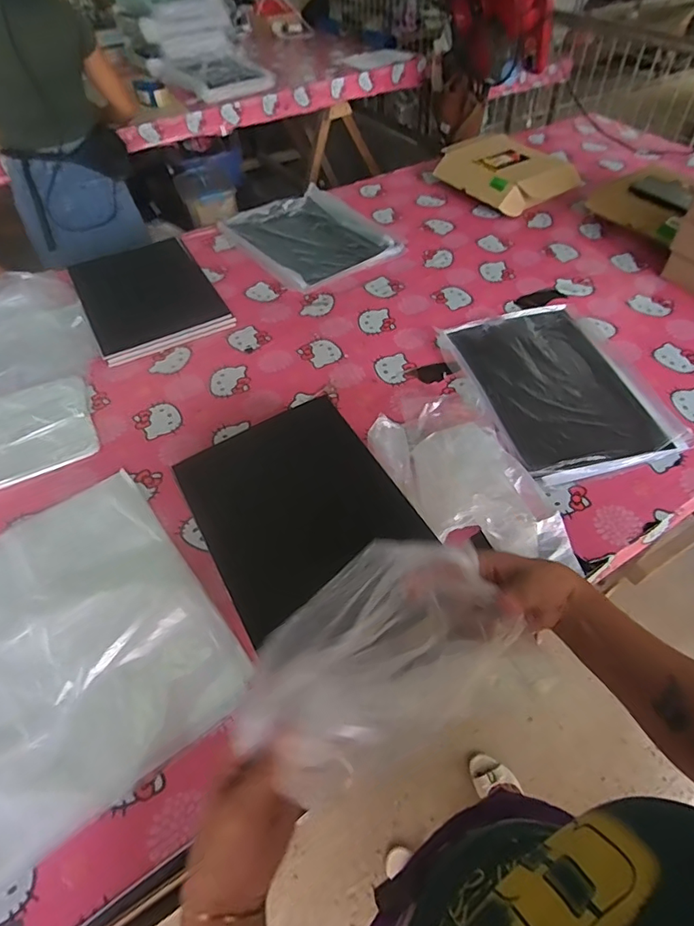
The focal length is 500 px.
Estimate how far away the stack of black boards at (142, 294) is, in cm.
106.2
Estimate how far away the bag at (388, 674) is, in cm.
38.0
